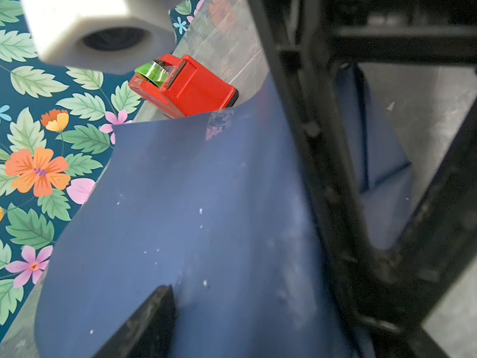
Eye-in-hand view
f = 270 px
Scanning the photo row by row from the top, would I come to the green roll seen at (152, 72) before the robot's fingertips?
yes
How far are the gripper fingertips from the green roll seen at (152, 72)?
about 11.6 in
